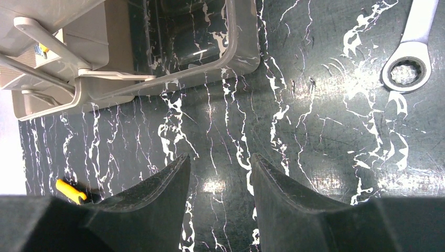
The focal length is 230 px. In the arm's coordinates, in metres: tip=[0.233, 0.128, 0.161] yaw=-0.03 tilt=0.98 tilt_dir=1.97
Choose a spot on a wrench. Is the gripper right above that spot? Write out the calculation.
Wrench: pixel (406, 65)
Going straight down, the gripper lands at: (279, 140)
Gap right in the picture ≈ 0.122 m
Gap up in the picture ≈ 0.074 m
Picture right, in the arm's axes = (cos(yaw), sin(yaw)) = (cos(-0.03), sin(-0.03)) = (1.000, -0.030)
Picture up, in the arm's axes = (-sin(yaw), cos(yaw)) = (0.030, 1.000)
Move = gap right * picture right + gap up * picture up = 0.122 * (1.000, -0.030) + 0.074 * (0.030, 1.000) = (0.124, 0.070) m
Goal = tip + move = (0.233, 0.128) + (0.124, 0.070) = (0.357, 0.198) m
Distance to move = sqrt(0.124^2 + 0.070^2) = 0.142 m
Lined up (within 0.02 m)? 0.142 >= 0.02, so no
